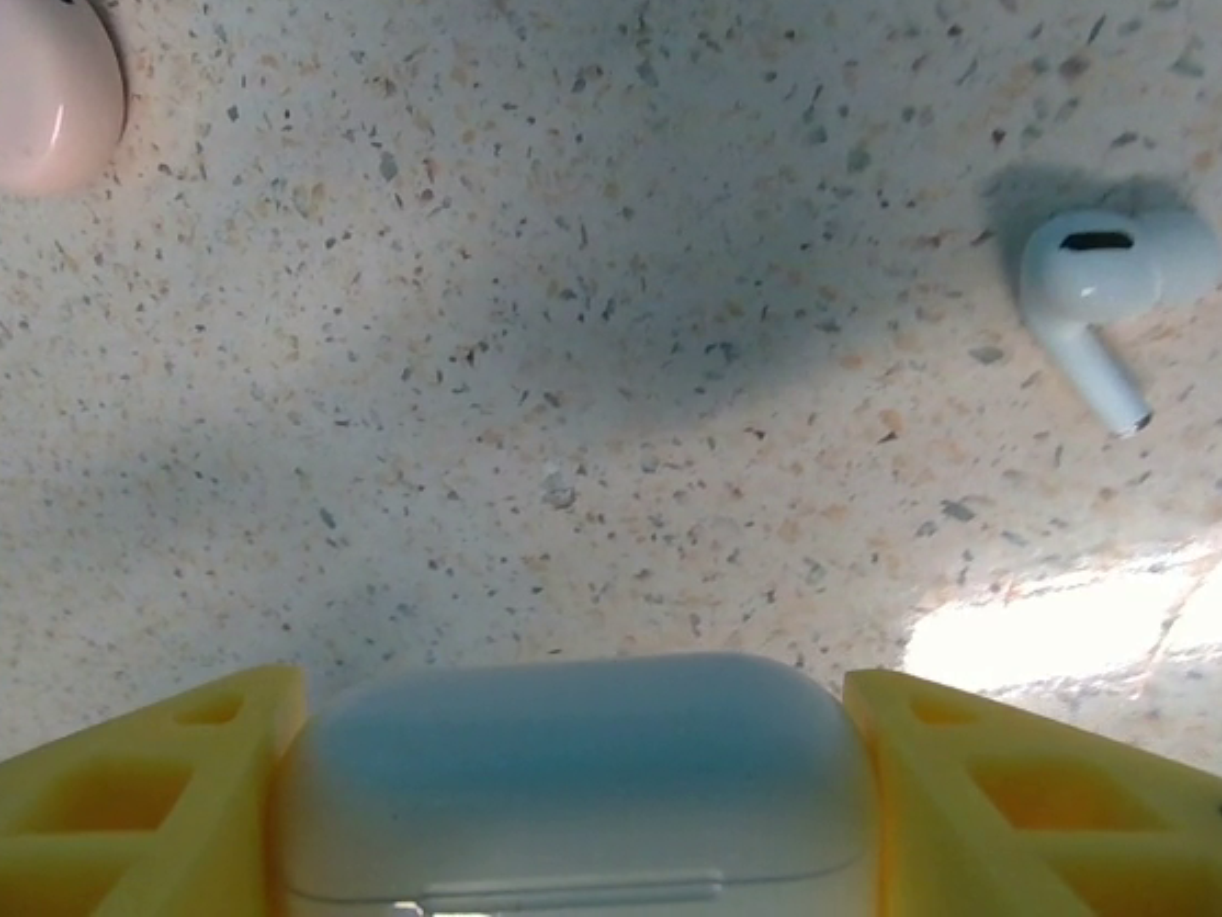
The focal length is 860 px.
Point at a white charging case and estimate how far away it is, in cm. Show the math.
Position in the image: (698, 784)
Endpoints: (277, 785), (874, 785)
Apparent size = 874 - 277 = 597 px
Physical size ≈ 5.5 cm
Depth = focal length * physical size / apparent size = 860 * 5.5 / 597 = 7.9 cm
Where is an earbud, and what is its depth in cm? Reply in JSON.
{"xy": [1098, 268], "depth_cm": 10.6}
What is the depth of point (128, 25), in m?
0.180
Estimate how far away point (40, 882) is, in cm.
5.8
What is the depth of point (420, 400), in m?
0.179
